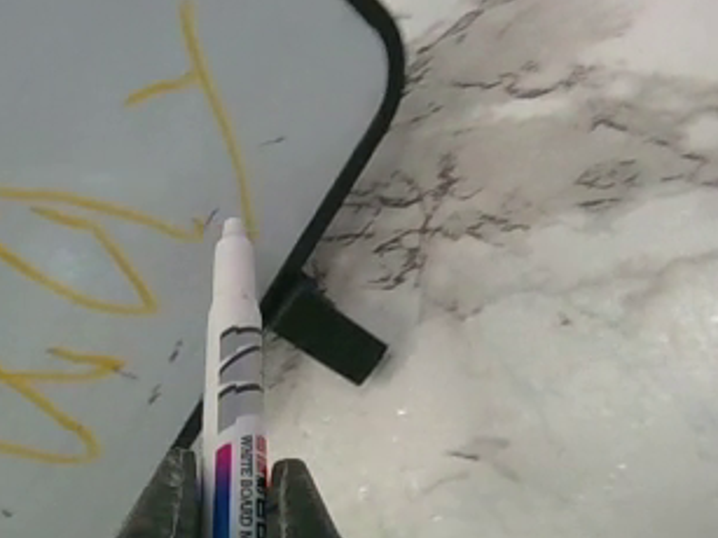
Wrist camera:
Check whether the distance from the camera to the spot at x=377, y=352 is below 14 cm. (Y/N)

N

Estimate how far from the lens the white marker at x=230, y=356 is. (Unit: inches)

approximately 6.1 in

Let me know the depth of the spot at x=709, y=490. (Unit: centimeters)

approximately 20.6 cm

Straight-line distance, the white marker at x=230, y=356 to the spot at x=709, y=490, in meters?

approximately 0.118 m

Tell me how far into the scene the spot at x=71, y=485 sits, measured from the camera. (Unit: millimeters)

approximately 204 mm

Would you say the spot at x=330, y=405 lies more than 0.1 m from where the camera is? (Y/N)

Y

